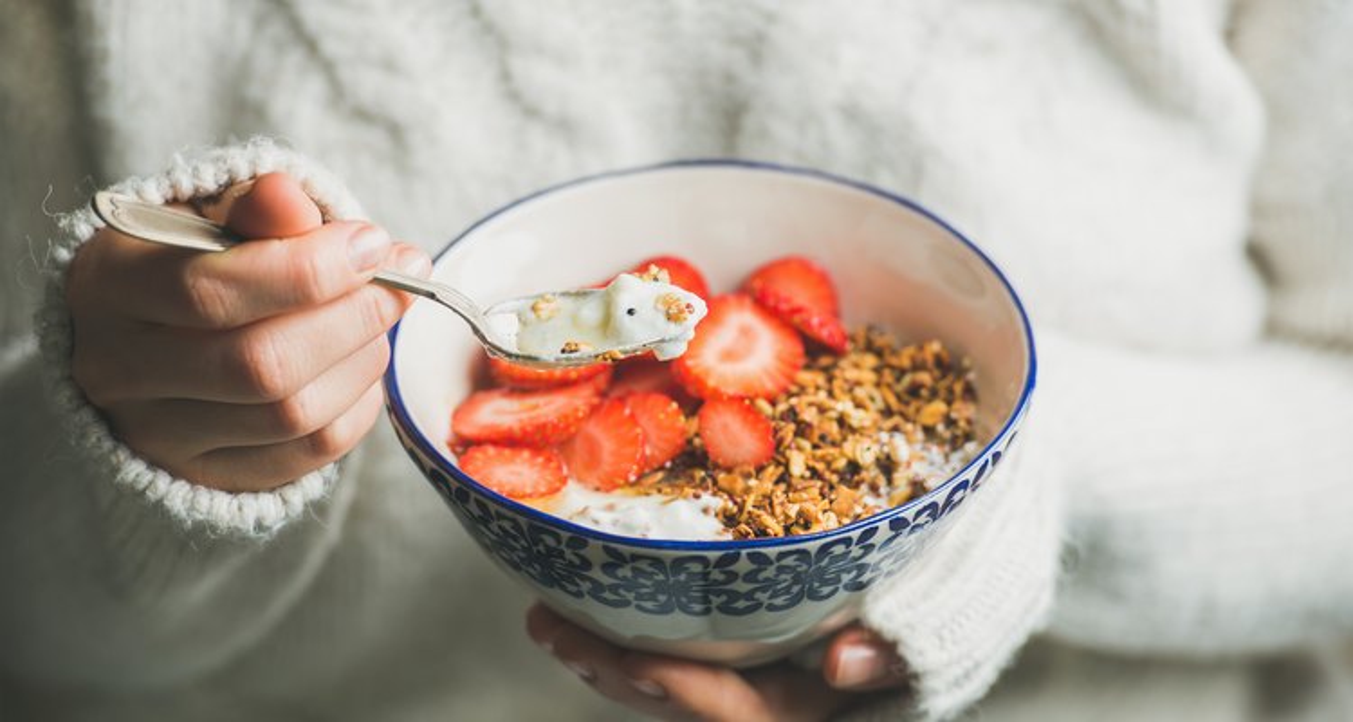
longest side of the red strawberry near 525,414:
40mm.
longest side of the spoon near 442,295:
133mm.
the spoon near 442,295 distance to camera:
343mm.
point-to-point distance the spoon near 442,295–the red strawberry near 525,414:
64mm.
